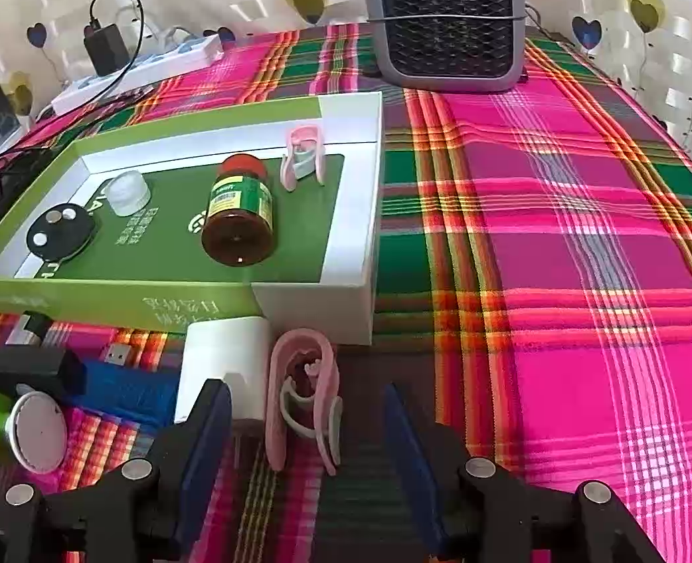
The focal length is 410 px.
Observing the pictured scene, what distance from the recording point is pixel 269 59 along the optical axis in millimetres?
400

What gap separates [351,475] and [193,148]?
0.230 metres

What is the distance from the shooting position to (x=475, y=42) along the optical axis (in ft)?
0.812

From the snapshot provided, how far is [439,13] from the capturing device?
9.31 inches

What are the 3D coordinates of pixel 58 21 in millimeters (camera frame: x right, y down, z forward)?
(-439, -418, 425)

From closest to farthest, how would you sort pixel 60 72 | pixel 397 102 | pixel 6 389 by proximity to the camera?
pixel 6 389
pixel 397 102
pixel 60 72

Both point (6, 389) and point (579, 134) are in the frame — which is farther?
point (579, 134)

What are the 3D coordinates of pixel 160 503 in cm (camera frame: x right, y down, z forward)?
(-3.5, 4.3, 6.5)

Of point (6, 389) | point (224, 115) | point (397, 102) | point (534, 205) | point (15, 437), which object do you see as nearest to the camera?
point (15, 437)

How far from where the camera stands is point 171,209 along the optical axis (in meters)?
0.224

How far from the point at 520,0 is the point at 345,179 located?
19.1cm

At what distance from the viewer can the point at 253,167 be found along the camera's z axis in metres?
0.192

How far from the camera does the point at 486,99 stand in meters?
0.280

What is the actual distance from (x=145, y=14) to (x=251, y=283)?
556 mm

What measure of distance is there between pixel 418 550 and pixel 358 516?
2.2 cm

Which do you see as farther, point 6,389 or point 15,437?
point 6,389

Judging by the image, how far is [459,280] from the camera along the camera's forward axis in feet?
0.551

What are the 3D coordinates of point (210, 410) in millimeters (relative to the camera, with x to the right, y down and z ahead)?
(-34, 33, 96)

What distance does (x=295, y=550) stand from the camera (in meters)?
0.106

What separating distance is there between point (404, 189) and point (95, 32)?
477 mm

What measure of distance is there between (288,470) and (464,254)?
0.379 ft

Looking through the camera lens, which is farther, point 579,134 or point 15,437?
point 579,134

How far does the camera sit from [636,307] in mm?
147
